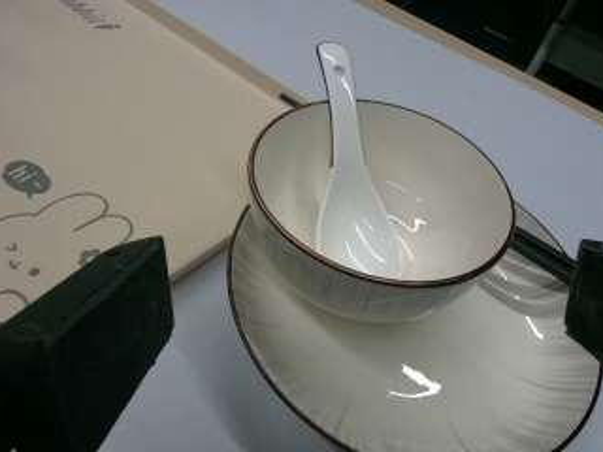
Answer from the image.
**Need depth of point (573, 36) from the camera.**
Roughly 52.3 in.

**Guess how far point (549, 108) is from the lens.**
Roughly 15.1 in.

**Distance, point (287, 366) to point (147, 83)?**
Roughly 9.6 in.

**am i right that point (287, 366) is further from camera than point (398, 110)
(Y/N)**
N.

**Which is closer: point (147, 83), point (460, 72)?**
Point (147, 83).

